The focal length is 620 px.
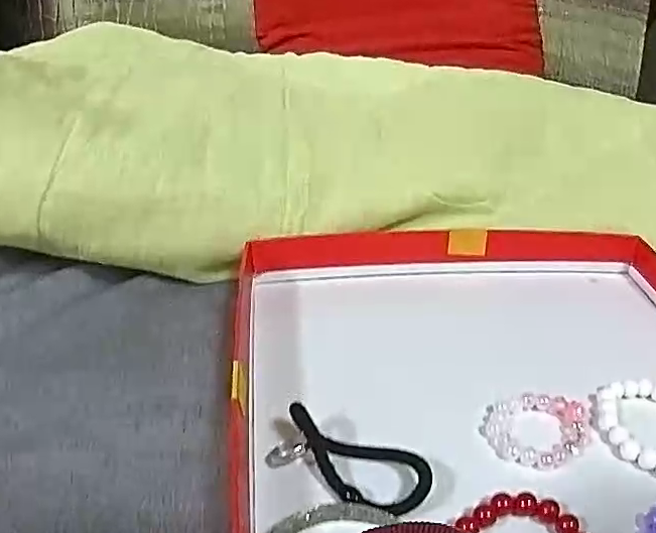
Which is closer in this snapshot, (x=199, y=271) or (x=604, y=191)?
(x=199, y=271)

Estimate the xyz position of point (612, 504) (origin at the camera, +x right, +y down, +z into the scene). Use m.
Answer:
(0.120, 0.092, 0.223)

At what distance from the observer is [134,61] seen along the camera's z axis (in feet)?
1.826

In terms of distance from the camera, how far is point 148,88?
469mm

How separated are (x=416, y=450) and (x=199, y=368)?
0.124 metres

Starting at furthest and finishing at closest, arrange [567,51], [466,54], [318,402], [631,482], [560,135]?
1. [567,51]
2. [466,54]
3. [560,135]
4. [318,402]
5. [631,482]

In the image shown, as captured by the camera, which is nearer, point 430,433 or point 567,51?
point 430,433

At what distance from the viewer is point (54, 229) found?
14.21 inches

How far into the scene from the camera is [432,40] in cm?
82.3

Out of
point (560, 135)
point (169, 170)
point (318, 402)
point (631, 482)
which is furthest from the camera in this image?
point (560, 135)

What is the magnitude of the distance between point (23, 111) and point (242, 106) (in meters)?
0.151

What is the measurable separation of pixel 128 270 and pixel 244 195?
0.096m

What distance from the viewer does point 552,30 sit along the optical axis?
35.78 inches

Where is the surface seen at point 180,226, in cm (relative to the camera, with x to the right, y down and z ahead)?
(-8.8, -2.7, 37.0)

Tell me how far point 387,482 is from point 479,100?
1.096ft

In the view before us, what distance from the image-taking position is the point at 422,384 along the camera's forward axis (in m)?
0.292

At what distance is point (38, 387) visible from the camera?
29.7 centimetres

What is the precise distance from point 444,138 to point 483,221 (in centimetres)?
6.5

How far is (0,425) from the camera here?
0.885 feet

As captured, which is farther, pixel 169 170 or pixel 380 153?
pixel 380 153

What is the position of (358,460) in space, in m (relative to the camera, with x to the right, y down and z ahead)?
(0.013, 0.080, 0.247)

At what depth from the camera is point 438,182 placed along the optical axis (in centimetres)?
40.5

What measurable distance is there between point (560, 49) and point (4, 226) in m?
0.871
